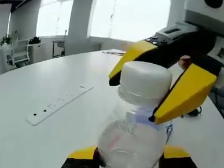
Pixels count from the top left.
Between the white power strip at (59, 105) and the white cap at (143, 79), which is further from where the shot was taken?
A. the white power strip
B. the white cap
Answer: A
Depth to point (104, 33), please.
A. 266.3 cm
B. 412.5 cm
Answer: A
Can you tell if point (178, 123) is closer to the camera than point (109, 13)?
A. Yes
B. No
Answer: A
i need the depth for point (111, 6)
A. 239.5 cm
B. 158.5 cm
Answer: A
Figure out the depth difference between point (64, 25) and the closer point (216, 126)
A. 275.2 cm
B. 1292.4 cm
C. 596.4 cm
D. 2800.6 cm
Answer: A
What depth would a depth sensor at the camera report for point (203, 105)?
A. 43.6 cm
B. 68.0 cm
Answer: A
